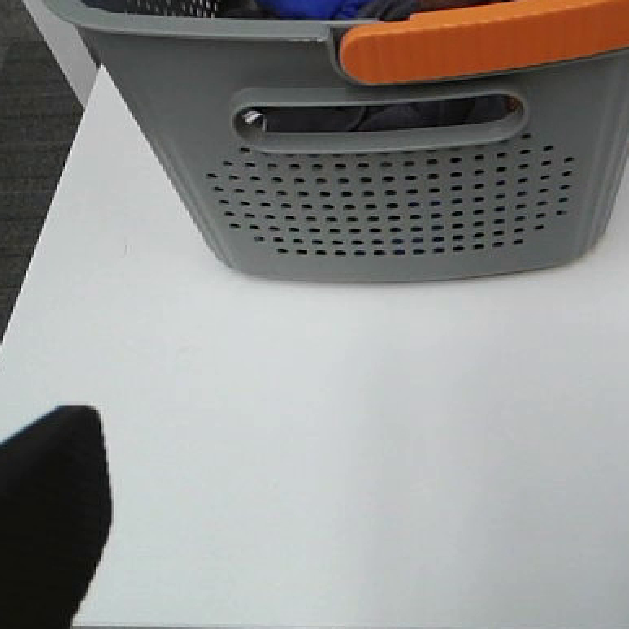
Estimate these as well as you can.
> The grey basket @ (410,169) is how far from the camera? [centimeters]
34.9
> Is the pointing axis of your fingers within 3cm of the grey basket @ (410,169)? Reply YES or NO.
YES
